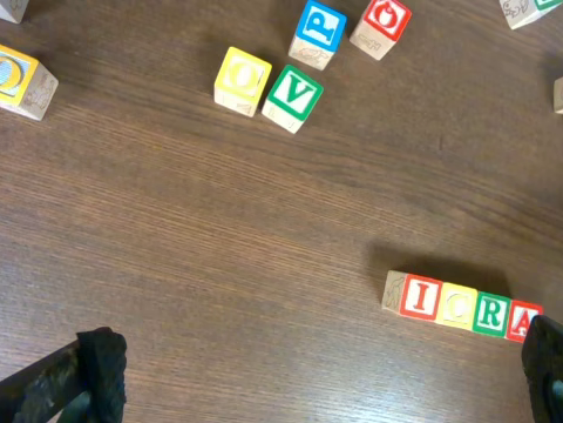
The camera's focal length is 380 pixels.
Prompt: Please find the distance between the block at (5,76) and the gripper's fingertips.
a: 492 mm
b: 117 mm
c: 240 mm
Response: c

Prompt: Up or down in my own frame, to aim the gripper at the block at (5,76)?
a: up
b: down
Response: a

